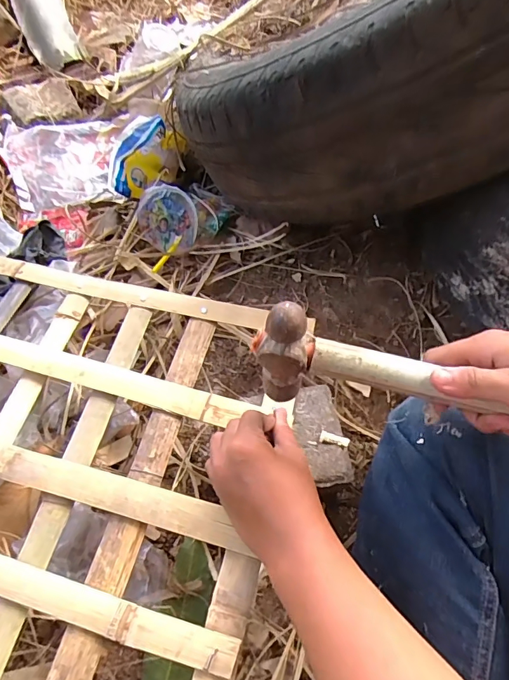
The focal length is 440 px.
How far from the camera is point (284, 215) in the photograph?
0.527 m

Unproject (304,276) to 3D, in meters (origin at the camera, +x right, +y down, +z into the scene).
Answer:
(0.069, -0.088, 0.610)

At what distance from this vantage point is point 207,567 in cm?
40.5

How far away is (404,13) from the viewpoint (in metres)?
0.340

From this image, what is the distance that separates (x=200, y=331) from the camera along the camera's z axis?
0.483m

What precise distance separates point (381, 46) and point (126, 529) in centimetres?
44.1

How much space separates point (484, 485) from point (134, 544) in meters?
0.279

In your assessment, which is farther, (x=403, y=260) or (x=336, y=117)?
(x=403, y=260)

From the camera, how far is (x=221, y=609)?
1.098ft

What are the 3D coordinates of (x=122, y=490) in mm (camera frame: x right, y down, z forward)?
(-113, 129, 378)

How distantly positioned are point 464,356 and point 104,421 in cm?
32.1

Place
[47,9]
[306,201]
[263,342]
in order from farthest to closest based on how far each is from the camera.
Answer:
1. [47,9]
2. [306,201]
3. [263,342]

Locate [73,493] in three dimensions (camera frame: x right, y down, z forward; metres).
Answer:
(-0.155, 0.131, 0.378)

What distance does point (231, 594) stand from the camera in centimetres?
33.8

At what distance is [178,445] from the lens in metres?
0.473

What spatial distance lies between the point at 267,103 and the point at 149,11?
697mm

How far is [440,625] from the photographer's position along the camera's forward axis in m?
0.304

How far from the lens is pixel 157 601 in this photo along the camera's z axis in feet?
1.273

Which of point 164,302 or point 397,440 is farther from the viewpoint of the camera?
point 164,302

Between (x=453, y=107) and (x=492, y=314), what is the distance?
22.3 cm

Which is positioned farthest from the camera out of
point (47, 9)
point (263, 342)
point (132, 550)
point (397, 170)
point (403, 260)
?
point (47, 9)

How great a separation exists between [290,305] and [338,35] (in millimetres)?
252

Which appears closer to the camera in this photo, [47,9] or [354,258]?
[354,258]
